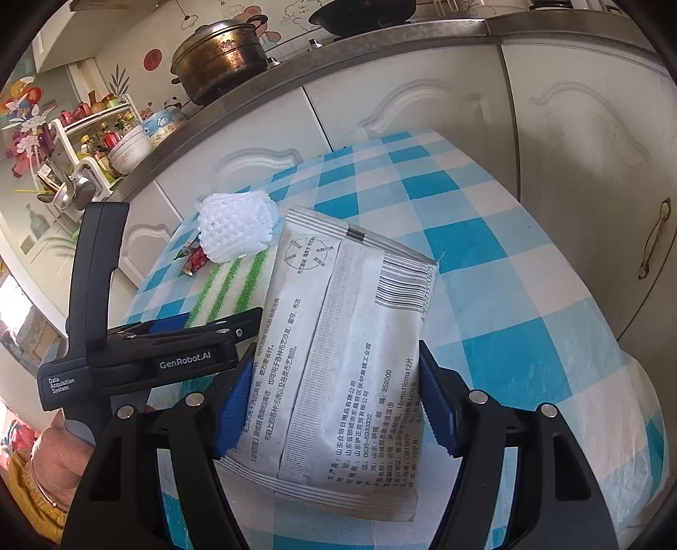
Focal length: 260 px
**Is pixel (227, 393) nearer the camera than pixel (345, 92) is? Yes or no?**
Yes

**Is pixel (323, 405) nearer the camera than pixel (158, 177) is? Yes or no?**
Yes

**Is pixel (468, 147) nearer the camera than pixel (504, 391) is? Yes or no?**
No

